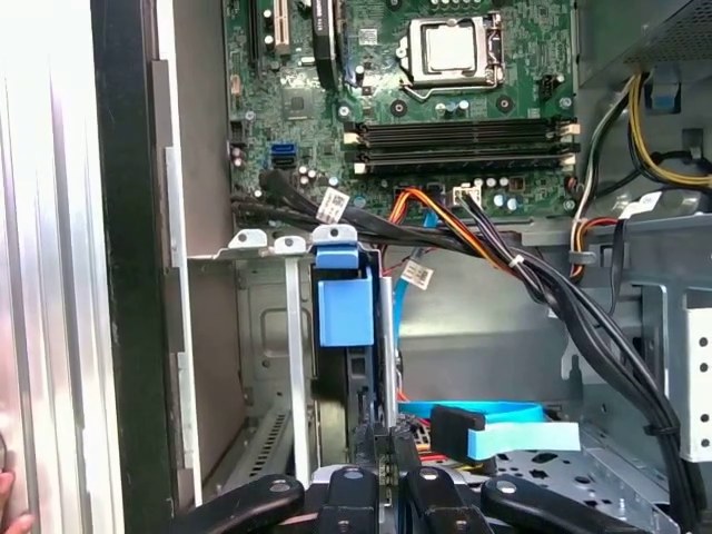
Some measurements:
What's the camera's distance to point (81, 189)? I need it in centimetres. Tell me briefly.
32.9 centimetres or so.
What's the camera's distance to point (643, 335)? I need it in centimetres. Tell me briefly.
31.5 centimetres or so.
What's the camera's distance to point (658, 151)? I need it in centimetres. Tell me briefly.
32.1 centimetres or so.
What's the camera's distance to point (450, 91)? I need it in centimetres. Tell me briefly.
30.8 centimetres or so.
